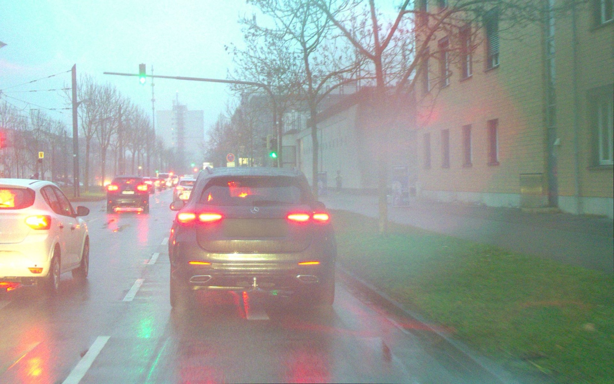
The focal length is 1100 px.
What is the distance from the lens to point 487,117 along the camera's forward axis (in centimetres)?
3998

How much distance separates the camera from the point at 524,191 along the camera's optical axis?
116ft

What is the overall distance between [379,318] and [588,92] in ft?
62.8

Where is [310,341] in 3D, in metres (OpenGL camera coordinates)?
(0.06, -1.57, -11.33)

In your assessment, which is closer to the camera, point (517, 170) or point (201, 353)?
point (201, 353)

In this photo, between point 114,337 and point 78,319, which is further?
point 78,319

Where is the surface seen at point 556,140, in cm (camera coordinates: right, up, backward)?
(741, 138, -3227)

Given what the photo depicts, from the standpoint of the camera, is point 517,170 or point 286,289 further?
point 517,170

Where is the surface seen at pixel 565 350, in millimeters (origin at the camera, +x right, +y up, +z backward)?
(2027, -1259, -8533)

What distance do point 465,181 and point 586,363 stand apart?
36.1 m

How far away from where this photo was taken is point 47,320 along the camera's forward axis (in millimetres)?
12798

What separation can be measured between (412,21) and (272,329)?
470 inches

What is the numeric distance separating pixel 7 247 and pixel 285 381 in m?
3.85

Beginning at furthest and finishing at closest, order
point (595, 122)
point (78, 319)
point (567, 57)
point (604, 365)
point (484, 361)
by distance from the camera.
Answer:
point (567, 57), point (595, 122), point (78, 319), point (484, 361), point (604, 365)

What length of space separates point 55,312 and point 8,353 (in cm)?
70

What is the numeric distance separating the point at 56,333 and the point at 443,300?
4.54 metres

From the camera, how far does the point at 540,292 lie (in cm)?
1276

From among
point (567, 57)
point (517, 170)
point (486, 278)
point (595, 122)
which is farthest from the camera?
point (517, 170)

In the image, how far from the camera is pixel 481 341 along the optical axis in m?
9.28

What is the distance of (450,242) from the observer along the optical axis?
71.2ft

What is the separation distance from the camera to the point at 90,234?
13.0 meters

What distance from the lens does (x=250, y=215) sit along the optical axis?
1138cm

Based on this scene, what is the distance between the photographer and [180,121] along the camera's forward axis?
444 inches
